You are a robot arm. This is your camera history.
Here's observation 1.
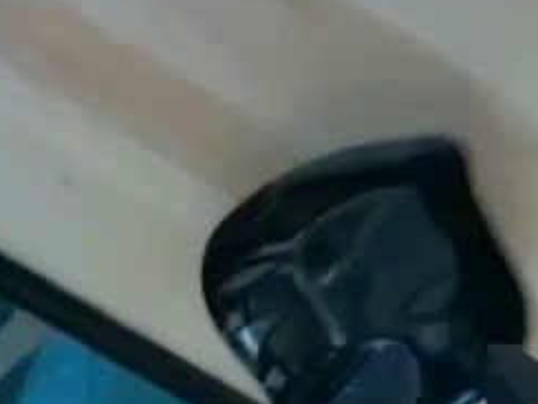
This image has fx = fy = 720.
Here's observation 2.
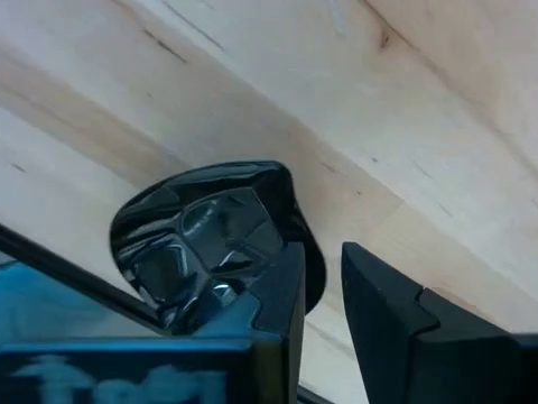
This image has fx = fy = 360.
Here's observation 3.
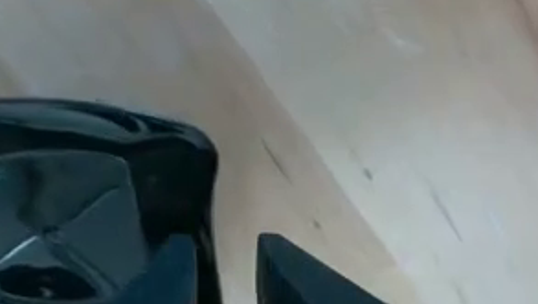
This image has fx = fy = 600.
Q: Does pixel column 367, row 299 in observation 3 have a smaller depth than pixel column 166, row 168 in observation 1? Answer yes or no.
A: yes
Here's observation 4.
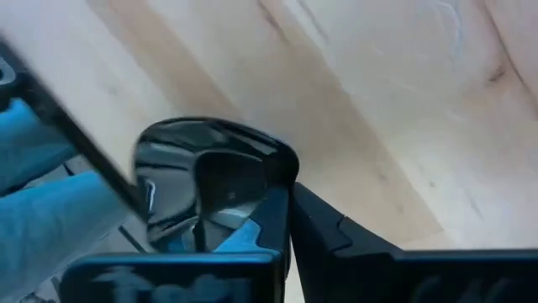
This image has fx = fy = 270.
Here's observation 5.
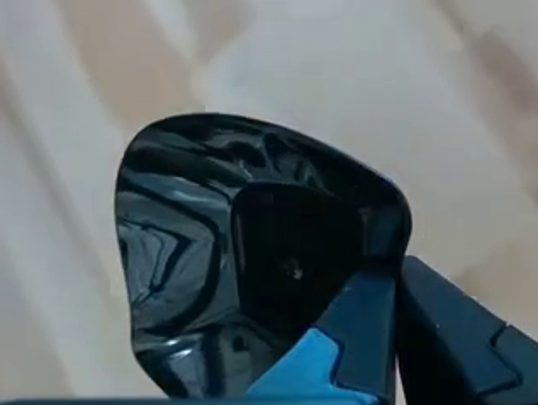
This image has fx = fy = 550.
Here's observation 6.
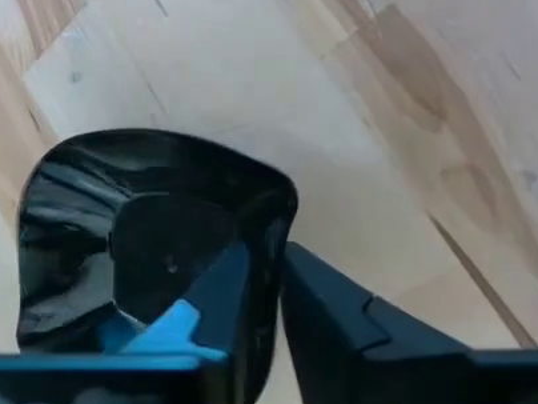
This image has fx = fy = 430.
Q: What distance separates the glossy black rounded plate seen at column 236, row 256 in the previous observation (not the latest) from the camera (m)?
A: 0.128
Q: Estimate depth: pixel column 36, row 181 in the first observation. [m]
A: 0.242
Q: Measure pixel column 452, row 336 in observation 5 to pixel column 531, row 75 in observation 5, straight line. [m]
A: 0.135
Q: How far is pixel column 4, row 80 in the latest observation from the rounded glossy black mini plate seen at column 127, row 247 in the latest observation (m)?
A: 0.091
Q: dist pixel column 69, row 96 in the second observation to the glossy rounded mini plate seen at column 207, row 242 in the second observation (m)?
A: 0.079
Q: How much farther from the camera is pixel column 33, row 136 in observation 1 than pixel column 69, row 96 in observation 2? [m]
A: 0.086
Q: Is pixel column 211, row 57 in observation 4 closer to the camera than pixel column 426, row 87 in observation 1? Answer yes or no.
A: yes
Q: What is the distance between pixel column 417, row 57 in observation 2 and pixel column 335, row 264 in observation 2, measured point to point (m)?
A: 0.094
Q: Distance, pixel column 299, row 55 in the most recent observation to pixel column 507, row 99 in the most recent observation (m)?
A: 0.051
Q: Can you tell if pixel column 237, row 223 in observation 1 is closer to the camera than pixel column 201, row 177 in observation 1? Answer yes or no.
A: yes
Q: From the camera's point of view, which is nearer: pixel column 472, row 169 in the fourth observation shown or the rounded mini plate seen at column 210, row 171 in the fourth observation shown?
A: pixel column 472, row 169 in the fourth observation shown
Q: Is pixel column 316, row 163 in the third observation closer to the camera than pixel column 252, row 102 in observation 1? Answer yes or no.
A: yes
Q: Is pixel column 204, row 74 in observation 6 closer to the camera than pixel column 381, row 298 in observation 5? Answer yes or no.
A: no
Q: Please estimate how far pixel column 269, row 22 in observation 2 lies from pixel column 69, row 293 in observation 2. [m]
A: 0.183
